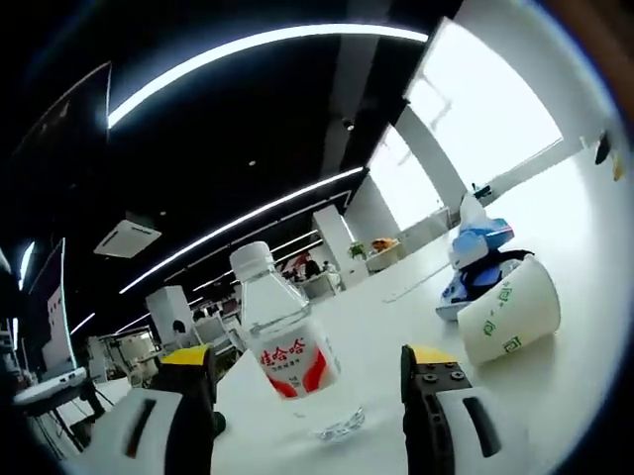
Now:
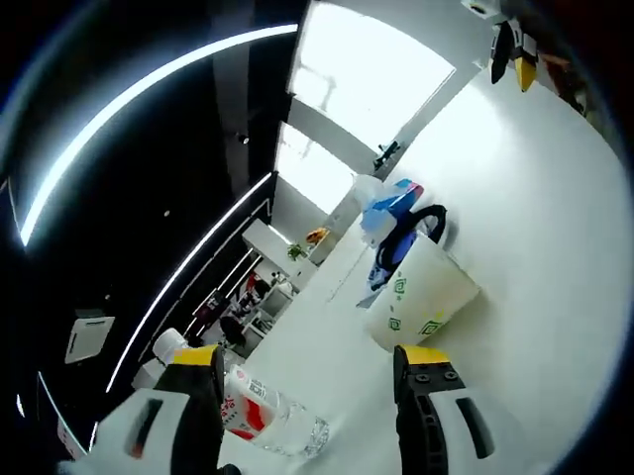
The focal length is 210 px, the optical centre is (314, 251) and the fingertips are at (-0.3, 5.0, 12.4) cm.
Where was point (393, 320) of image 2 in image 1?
[489, 323]
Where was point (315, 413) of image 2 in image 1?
[356, 398]
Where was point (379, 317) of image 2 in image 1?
[477, 318]
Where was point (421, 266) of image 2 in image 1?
[533, 282]
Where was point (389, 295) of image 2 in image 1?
[491, 300]
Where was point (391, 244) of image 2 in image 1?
[473, 272]
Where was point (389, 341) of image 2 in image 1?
[476, 345]
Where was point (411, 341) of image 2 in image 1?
[492, 353]
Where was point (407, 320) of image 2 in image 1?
[501, 328]
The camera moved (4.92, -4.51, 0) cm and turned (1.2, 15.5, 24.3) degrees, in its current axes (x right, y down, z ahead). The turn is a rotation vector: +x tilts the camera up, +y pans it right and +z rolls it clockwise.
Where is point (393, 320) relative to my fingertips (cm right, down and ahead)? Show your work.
Match in image 1: (489, 323)
Lens distortion: too large to triangulate
Estimated depth ~ 13.9 cm
Right of the camera ~ 5.8 cm
Down from the camera ~ 5.0 cm
From the fingertips = (right, down, depth) - fingertips = (5.8, 5.0, 13.9) - (-0.3, 5.0, 12.4) = (6.1, 0.0, 1.5) cm
Between the fingers? no
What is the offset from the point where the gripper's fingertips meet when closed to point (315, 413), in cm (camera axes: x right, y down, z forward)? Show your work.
Match in image 1: (356, 398)
Lens distortion: too large to triangulate
Estimated depth ~ 19.6 cm
Right of the camera ~ 0.1 cm
Down from the camera ~ 19.4 cm
From the fingertips = (right, down, depth) - fingertips = (0.1, 19.4, 19.6) - (-0.3, 5.0, 12.4) = (0.4, 14.4, 7.2) cm
Between the fingers? no
